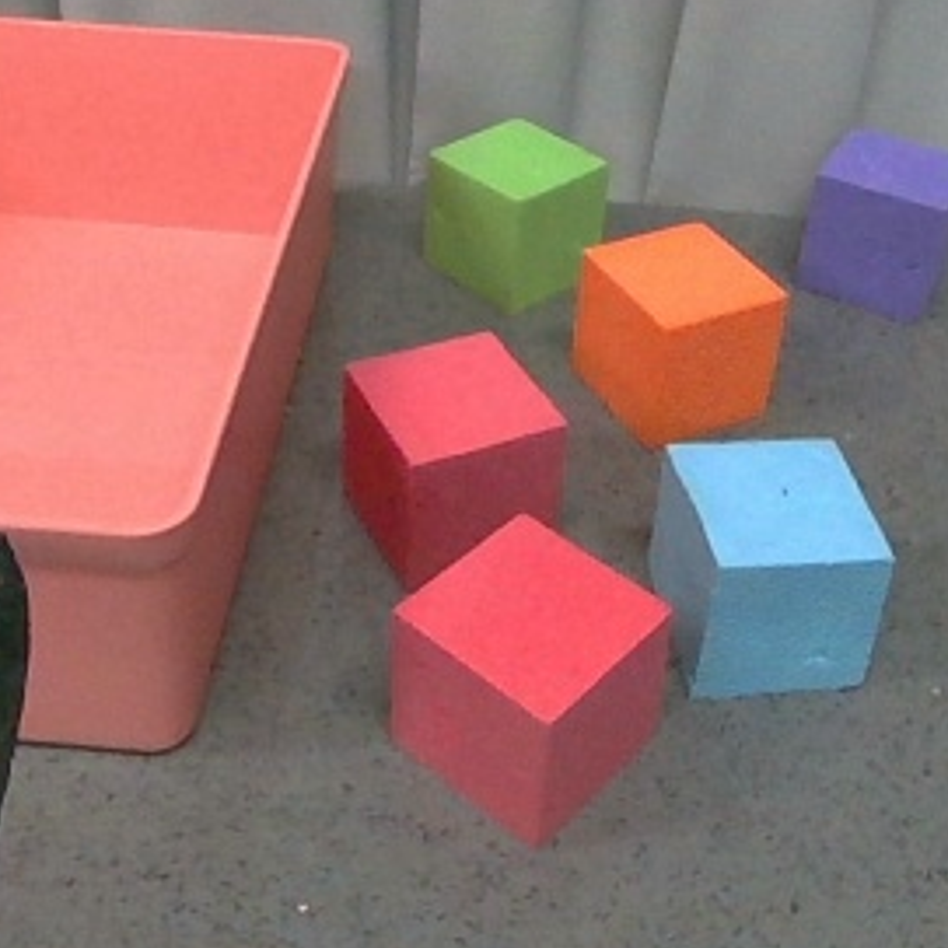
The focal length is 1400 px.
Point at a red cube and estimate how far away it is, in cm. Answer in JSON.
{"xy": [529, 648], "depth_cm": 39.6}
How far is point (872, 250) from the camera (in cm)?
64.8
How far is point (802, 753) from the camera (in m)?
0.443
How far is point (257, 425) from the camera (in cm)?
47.9
